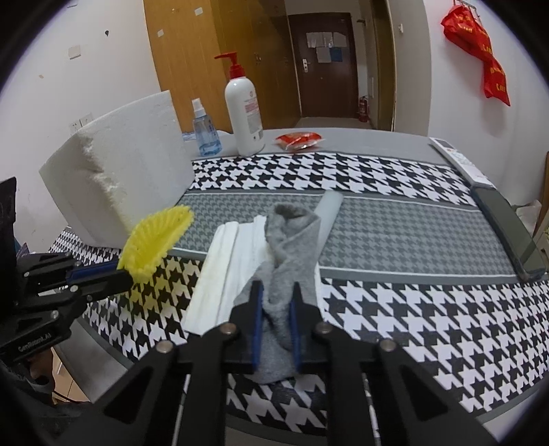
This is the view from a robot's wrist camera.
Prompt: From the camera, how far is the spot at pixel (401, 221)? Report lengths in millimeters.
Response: 192

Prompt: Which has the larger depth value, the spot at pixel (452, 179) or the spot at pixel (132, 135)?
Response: spot at pixel (452, 179)

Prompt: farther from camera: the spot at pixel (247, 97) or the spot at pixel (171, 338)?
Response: spot at pixel (247, 97)

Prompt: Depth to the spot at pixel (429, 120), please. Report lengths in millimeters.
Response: 838

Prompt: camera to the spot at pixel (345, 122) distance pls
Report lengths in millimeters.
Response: 2939

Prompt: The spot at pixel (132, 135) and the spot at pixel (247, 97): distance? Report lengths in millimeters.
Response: 203

